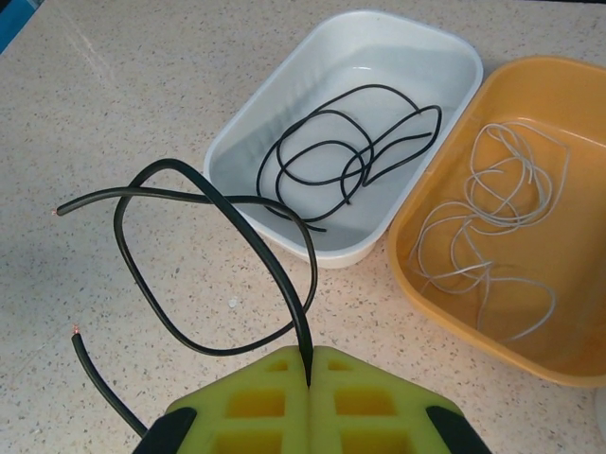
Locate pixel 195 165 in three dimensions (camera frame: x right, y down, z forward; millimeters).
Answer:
(-114, -68, 388)

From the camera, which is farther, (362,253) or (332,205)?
(332,205)

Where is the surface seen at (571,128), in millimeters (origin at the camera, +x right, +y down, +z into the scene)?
(241, -93, 331)

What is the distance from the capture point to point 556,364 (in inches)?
10.20

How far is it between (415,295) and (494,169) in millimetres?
170

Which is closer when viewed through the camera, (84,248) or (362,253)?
(362,253)

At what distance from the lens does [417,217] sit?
295mm

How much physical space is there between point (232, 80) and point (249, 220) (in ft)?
0.760

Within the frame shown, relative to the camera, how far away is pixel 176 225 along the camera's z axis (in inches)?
14.22

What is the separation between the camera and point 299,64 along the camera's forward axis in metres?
0.356

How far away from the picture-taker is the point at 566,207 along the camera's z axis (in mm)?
310

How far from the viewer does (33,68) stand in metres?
0.491

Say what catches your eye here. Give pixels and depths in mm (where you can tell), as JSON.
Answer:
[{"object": "black cable", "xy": [248, 241]}, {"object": "speckled table", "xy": [142, 84], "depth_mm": 450}, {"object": "rounded white tray", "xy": [270, 79], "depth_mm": 335}]

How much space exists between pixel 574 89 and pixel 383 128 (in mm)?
160

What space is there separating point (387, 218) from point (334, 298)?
88 mm

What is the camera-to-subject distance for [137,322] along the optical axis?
326 millimetres

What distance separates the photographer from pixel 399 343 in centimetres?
29.0

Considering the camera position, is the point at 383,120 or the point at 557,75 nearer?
the point at 557,75
